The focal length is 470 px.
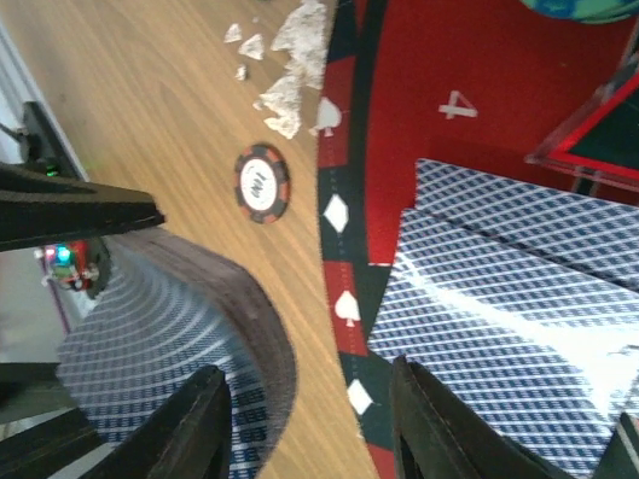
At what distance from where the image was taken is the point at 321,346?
0.230m

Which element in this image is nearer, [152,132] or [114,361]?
[114,361]

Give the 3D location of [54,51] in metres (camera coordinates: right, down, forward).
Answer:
(-0.226, -0.161, 0.391)

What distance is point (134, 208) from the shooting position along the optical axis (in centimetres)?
11.6

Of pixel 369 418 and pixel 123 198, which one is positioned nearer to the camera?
pixel 123 198

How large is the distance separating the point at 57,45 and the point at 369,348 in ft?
1.212

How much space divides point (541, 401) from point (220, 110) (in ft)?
0.655

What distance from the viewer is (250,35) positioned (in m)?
0.226

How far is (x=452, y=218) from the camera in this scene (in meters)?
0.166

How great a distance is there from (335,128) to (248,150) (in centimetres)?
5.8

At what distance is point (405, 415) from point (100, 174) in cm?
35.0

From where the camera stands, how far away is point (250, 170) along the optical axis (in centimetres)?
23.8

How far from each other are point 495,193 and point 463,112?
30mm

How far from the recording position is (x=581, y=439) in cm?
14.6

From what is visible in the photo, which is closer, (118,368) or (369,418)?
(118,368)

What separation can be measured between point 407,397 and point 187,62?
9.44 inches

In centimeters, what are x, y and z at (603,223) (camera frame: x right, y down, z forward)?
(7.8, -0.4, 13.1)

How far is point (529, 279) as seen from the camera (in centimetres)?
15.0

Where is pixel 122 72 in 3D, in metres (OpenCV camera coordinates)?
(-0.136, -0.115, 0.318)

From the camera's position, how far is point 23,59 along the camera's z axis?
1.465 ft

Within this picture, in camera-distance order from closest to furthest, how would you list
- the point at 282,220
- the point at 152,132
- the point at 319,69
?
the point at 319,69
the point at 282,220
the point at 152,132

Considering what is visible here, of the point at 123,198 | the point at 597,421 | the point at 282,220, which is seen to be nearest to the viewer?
the point at 123,198

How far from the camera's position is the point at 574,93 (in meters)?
0.136
